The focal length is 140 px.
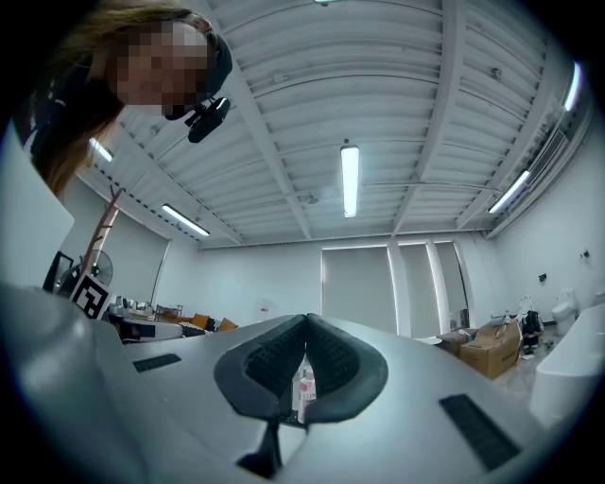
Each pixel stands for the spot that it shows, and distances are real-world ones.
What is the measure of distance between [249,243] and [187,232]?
2.510m

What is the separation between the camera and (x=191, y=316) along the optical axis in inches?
153.86

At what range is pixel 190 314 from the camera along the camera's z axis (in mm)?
3945

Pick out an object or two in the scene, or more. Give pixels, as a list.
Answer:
- bottle (304, 389)

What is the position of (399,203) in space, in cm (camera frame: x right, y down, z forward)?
(205.6, -82.4, 266.2)

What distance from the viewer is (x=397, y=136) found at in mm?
1465

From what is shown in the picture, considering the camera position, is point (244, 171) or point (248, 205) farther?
point (248, 205)

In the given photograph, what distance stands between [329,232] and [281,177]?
84.13 inches

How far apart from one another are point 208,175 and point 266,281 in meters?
2.992

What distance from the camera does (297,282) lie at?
3.752 m

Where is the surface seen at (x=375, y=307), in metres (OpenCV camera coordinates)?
(1.778, 1.604, 3.100)

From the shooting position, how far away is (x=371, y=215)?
310.5cm

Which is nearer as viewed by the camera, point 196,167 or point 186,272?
point 196,167

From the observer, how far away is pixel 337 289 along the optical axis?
3514 mm

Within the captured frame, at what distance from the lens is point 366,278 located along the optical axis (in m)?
3.444

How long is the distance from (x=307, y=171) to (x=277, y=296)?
3.109m

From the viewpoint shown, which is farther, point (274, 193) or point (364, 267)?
point (364, 267)

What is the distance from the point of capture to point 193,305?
406.4 cm
